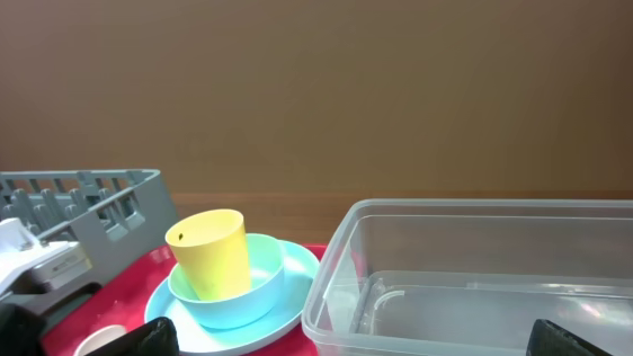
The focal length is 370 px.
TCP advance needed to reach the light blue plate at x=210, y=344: 17.3 cm
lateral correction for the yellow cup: left by 14.5 cm
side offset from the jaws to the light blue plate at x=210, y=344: left by 13.0 cm
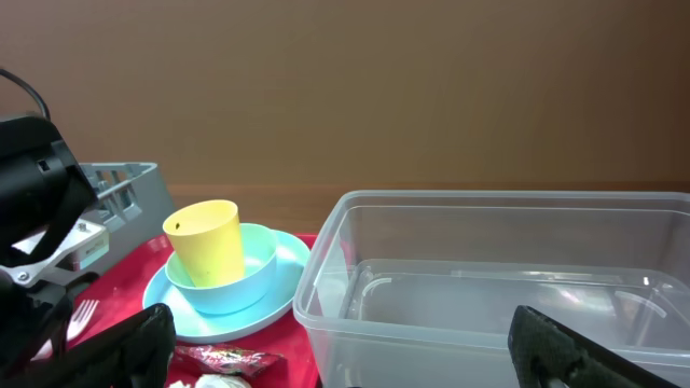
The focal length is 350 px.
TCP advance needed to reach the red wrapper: 13.3 cm
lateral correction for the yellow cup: left by 14.6 cm
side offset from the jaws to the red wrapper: left by 10.1 cm
